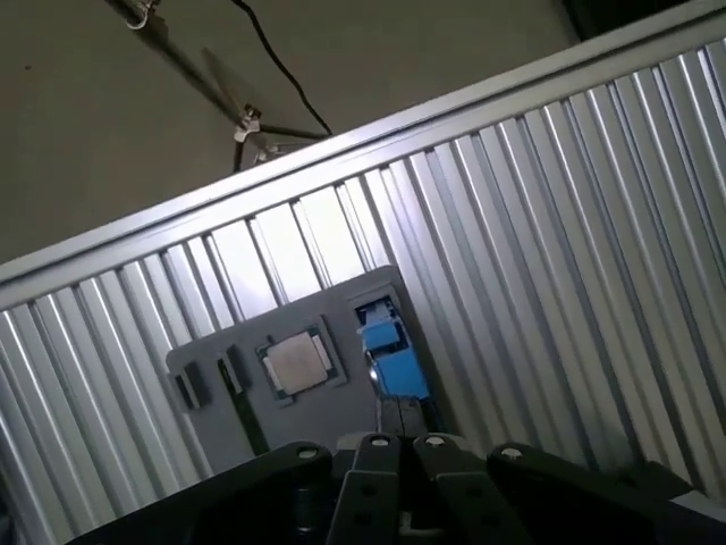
<question>Which one is farther, camera-wise: the spot at pixel (x=584, y=106) or the spot at pixel (x=594, y=488)?</question>
<answer>The spot at pixel (x=584, y=106), it's more distant.</answer>
<question>Tell me the distance from the viewpoint to the spot at pixel (x=427, y=475).</question>
<answer>Close to 0.101 m.</answer>
<question>How far would I have to move to get from the spot at pixel (x=372, y=263) to the spot at pixel (x=427, y=475) in a straight line?</question>
<answer>Just about 0.276 m.</answer>
<question>Camera distance of the spot at pixel (x=668, y=376)?</question>
<answer>It's roughly 0.376 m from the lens.</answer>
<question>What's the z-distance of the spot at pixel (x=372, y=263) from the camera?</question>
<answer>About 0.370 m from the camera.</answer>
<question>distance from the spot at pixel (x=584, y=106) to the spot at pixel (x=359, y=425)?</question>
<answer>roughly 0.322 m</answer>
<question>Range to the spot at pixel (x=479, y=523)?</question>
<answer>Depth: 0.077 m.</answer>
<question>dist the spot at pixel (x=479, y=523) to the spot at pixel (x=594, y=488)?</question>
<answer>~0.033 m</answer>
